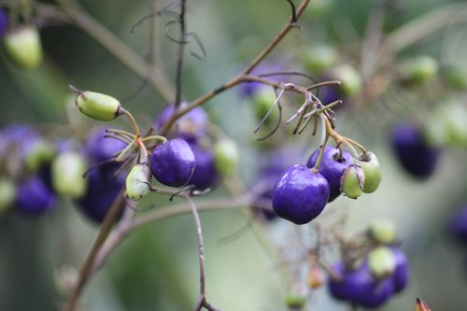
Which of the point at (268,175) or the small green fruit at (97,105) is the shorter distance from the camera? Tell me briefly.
The small green fruit at (97,105) is closest.
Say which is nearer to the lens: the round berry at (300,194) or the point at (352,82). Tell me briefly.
The round berry at (300,194) is closer to the camera.
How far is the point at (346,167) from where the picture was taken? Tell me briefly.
Somewhere near 0.257 m.
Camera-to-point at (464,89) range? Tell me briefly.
About 0.393 m from the camera.
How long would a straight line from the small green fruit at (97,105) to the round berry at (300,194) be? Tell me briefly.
Best guess: 0.048 m.
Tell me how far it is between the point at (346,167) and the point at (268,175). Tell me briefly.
Approximately 0.135 m.
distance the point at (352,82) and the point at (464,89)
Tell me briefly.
approx 0.050 m
